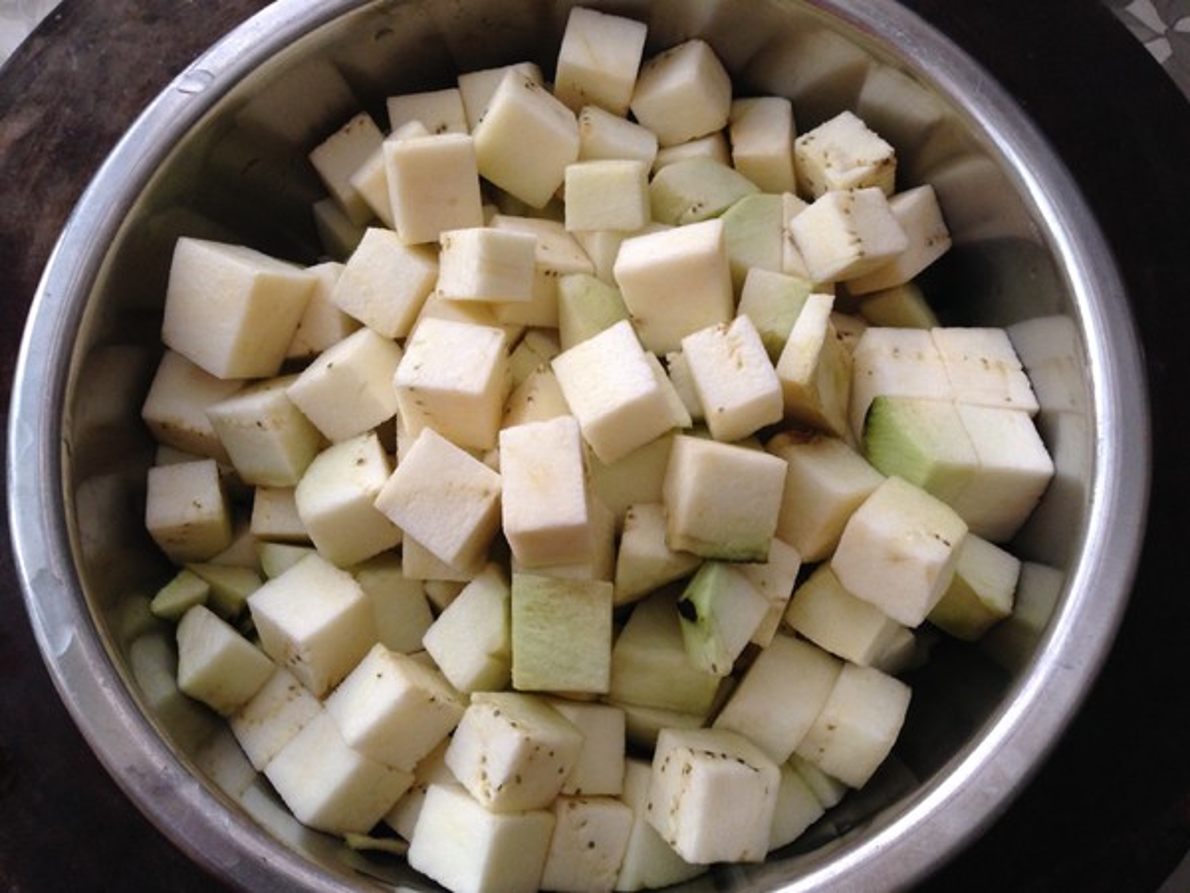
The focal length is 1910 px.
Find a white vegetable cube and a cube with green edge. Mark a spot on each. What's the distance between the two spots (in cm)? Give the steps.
White vegetable cube: at (233, 308), depth ~ 37.9 cm
Cube with green edge: at (512, 751), depth ~ 34.8 cm
Gap in the image plane ~ 10.1 cm
Depth gap = 37.9 - 34.8 = 3.1 cm
Distance = sqrt(gap in the image plane**2 + depth gap**2) = sqrt(10.1**2 + 3.1**2) = 10.6 cm
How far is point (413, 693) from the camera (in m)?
0.359
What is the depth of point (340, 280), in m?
0.388
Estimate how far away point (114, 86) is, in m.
0.424
